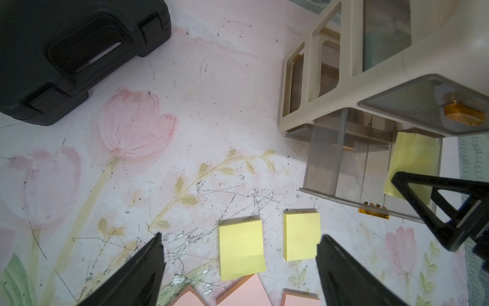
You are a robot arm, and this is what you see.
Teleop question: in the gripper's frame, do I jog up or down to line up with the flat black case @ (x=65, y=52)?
up
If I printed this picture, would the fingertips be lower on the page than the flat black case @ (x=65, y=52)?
yes
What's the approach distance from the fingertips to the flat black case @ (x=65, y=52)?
18.7 centimeters
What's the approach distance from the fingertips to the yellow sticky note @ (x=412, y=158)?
12.1 centimeters
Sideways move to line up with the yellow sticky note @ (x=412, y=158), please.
right 21.2 centimeters
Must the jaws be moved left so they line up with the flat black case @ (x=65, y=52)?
yes
